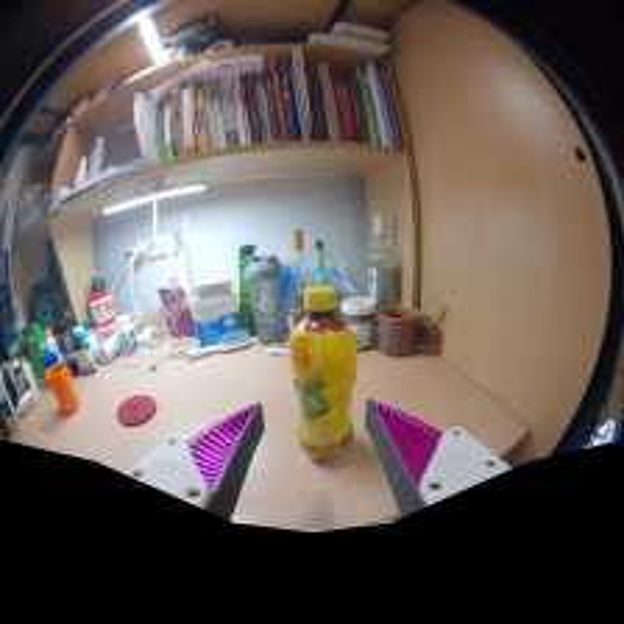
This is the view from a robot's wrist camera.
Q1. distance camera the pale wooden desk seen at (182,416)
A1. 33.6 cm

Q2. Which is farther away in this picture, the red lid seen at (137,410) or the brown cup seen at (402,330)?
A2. the brown cup

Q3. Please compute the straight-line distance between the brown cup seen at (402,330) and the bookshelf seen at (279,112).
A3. 56.0 cm

